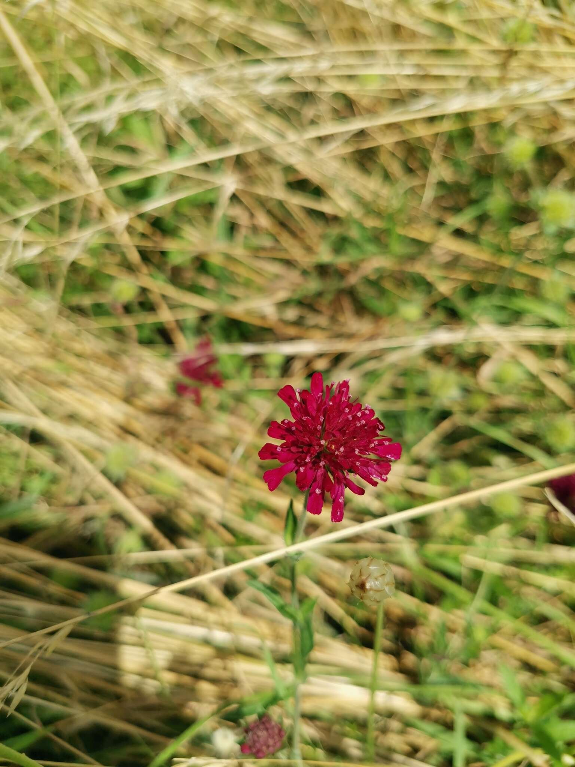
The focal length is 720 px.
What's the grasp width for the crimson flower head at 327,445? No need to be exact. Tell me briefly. Just about 0.03 m.
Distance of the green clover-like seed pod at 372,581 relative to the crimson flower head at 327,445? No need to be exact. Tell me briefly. Looks like 0.03 m.
